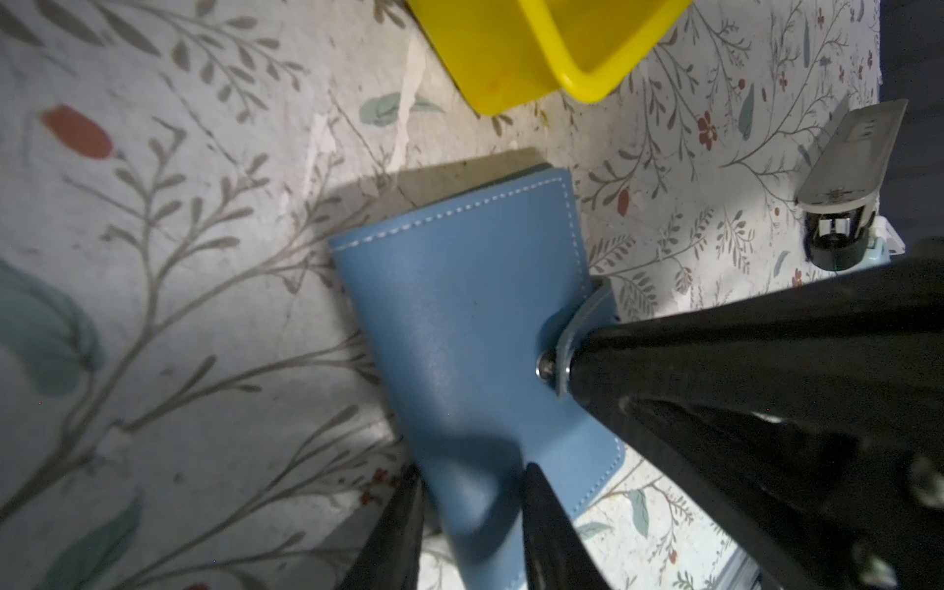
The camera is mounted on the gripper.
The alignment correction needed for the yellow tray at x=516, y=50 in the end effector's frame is 0.4 inches right and 3.9 inches up.
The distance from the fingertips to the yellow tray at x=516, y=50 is 4.0 inches.
